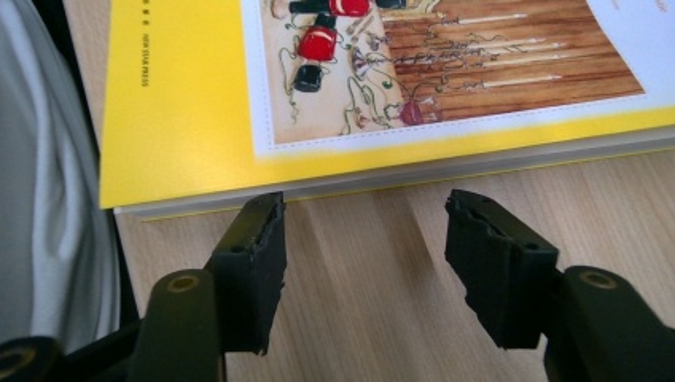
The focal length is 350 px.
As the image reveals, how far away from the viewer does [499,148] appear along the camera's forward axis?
101 millimetres

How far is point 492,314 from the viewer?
0.072 meters

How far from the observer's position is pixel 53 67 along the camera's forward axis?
15.6cm

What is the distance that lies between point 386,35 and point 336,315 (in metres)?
0.093

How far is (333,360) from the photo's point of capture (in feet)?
0.356

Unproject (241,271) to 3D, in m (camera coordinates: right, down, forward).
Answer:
(-0.018, 0.015, 0.064)

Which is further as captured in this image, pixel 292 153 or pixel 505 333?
pixel 292 153

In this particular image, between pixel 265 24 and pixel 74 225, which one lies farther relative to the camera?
pixel 74 225

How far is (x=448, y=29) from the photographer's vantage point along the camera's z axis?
0.377 feet

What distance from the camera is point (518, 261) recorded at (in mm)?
65

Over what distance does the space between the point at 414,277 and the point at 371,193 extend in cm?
3.2

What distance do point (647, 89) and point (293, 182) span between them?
11.2 cm

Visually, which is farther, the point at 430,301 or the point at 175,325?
the point at 430,301

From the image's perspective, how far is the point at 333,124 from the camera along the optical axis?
0.103 metres

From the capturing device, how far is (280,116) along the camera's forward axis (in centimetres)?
10.3

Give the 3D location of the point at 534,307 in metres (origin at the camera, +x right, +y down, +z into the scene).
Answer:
(0.038, 0.023, 0.067)

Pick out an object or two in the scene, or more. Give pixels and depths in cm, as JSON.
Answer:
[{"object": "book cover", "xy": [191, 102], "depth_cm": 10.4}, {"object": "white sleeve", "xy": [40, 207], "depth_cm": 13.8}]

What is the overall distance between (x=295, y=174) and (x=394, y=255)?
1.74 inches
